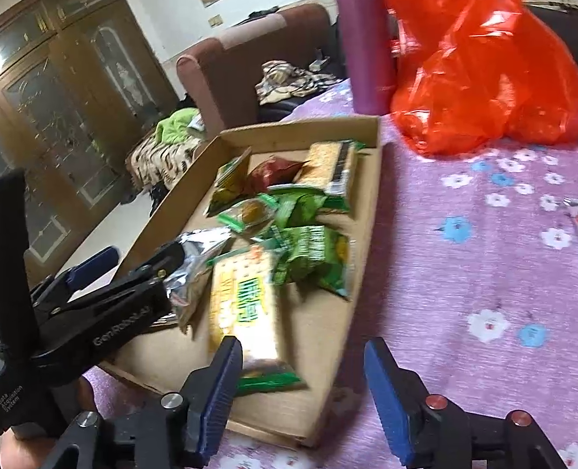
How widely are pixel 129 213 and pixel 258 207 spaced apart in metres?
2.58

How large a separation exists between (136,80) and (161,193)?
61.76 inches

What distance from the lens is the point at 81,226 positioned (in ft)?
8.16

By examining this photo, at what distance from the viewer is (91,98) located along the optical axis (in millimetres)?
2266

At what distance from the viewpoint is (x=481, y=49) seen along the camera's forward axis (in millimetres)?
197

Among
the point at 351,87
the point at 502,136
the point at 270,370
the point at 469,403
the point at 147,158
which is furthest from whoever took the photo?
the point at 147,158

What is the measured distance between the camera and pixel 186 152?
168.4cm

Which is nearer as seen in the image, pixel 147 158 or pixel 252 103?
pixel 252 103

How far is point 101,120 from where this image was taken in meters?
2.44

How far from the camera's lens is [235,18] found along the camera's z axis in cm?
190.1

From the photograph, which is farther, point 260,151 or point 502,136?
point 260,151

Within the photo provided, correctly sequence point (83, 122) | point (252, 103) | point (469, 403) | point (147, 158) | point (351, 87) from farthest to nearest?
point (83, 122), point (147, 158), point (252, 103), point (351, 87), point (469, 403)

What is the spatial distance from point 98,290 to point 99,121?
314.6 centimetres

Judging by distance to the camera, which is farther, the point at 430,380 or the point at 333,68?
the point at 333,68

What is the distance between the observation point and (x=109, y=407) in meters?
0.18

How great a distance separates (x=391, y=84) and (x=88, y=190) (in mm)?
3060

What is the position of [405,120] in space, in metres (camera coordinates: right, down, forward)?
(0.121, -0.123, 0.283)

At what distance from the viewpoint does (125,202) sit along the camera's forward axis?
2644 mm

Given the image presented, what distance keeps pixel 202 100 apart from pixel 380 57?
3.682 feet

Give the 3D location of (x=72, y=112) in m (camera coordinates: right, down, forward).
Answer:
(-2.081, -1.239, 2.154)

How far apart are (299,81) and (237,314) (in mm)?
1359

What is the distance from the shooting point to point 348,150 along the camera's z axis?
28.3cm

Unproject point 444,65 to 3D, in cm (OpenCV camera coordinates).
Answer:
(14.2, -16.4, 22.2)
